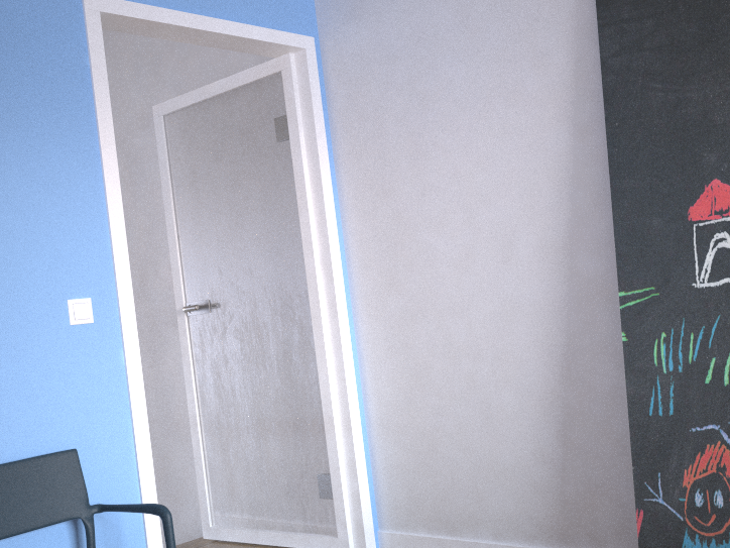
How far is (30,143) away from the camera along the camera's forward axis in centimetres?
279

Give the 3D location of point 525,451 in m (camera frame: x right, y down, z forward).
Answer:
(0.57, 0.63, 3.14)

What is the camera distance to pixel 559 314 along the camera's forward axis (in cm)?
301

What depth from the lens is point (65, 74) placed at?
114 inches

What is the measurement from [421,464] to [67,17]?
6.71 ft

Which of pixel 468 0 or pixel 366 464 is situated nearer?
pixel 468 0

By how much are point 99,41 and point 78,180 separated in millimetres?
479

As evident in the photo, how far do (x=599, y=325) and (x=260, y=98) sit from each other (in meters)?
1.78

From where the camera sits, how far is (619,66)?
9.00 feet

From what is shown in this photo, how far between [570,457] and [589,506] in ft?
0.56

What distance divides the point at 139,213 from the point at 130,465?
2129 millimetres

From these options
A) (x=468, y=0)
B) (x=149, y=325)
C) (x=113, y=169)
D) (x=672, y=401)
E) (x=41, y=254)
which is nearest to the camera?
(x=672, y=401)

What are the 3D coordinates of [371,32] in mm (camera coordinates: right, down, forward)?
(27, -949, 3543)

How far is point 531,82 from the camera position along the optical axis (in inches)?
120

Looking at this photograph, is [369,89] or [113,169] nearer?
[113,169]

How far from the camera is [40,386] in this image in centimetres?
272

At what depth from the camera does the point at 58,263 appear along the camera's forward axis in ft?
9.21

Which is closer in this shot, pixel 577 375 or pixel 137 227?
pixel 577 375

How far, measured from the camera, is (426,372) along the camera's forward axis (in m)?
3.44

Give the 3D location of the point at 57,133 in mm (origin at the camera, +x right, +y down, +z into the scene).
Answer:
(-969, -442, 2859)

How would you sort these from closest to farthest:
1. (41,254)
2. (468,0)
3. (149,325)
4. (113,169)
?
(41,254), (113,169), (468,0), (149,325)

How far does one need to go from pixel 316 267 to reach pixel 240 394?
2.47ft

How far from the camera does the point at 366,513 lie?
361 centimetres
